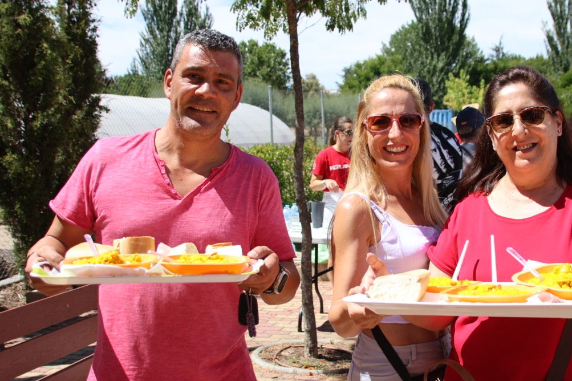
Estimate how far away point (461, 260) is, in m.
2.07
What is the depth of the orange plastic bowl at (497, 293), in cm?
179.9
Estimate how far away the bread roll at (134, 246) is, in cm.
213.3
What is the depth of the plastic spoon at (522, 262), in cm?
200.8
